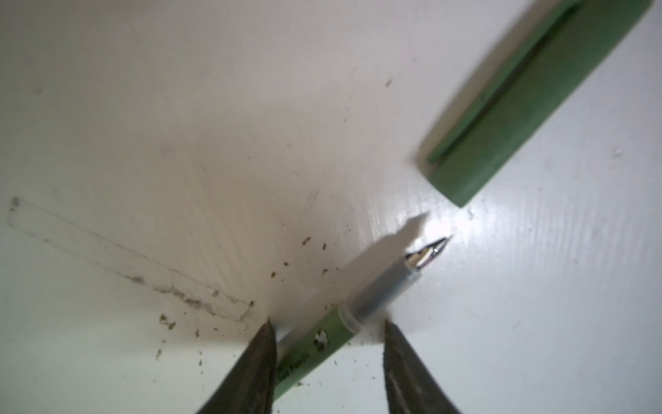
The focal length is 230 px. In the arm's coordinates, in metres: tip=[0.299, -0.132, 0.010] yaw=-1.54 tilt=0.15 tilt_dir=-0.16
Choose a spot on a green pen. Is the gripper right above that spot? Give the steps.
Green pen: at (322, 336)
Going straight down, the gripper lands at: (328, 339)
Offset right in the picture: about -0.002 m
Offset up in the picture: about 0.008 m
Picture right, in the arm's axes = (cos(yaw), sin(yaw)) = (cos(-1.54), sin(-1.54)) = (0.031, -1.000)
Picture up, in the arm's axes = (-sin(yaw), cos(yaw)) = (1.000, 0.031)
Move = offset right * picture right + offset up * picture up = -0.002 * (0.031, -1.000) + 0.008 * (1.000, 0.031) = (0.008, 0.002) m
Goal = tip + move = (0.299, -0.132) + (0.008, 0.002) = (0.307, -0.130) m
Length of the move = sqrt(0.008^2 + 0.002^2) = 0.008 m
Lined up (within 0.02 m)? 0.008 < 0.02, so yes
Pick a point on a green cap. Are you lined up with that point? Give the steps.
Green cap: at (530, 107)
Going straight down, the gripper lands at: (328, 339)
Offset right in the picture: about 0.051 m
Offset up in the picture: about 0.081 m
Picture right, in the arm's axes = (cos(yaw), sin(yaw)) = (cos(-1.54), sin(-1.54)) = (0.031, -1.000)
Picture up, in the arm's axes = (-sin(yaw), cos(yaw)) = (1.000, 0.031)
Move = offset right * picture right + offset up * picture up = 0.051 * (0.031, -1.000) + 0.081 * (1.000, 0.031) = (0.083, -0.048) m
Goal = tip + move = (0.299, -0.132) + (0.083, -0.048) = (0.382, -0.180) m
Length of the move = sqrt(0.083^2 + (-0.048)^2) = 0.096 m
Lined up (within 0.02 m)? 0.096 >= 0.02, so no
